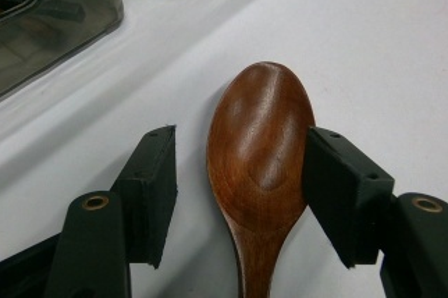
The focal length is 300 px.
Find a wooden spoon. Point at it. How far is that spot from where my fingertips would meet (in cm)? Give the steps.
Where the fingertips would meet: pixel (239, 150), depth ≈ 11.4 cm
Wooden spoon: pixel (262, 120), depth ≈ 9.7 cm
Ahead = object depth − fingertip depth = 9.7 − 11.4 = -1.7 cm
Right of the fingertips ≈ 0.6 cm
Down from the fingertips ≈ -1.1 cm
Distance = √(ahead² + right² + down²) = √((-1.7)² + 0.6² + (-1.1)²) = 2.1 cm
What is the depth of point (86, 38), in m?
0.133
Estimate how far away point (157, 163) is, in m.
0.076
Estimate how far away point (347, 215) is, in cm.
7.0
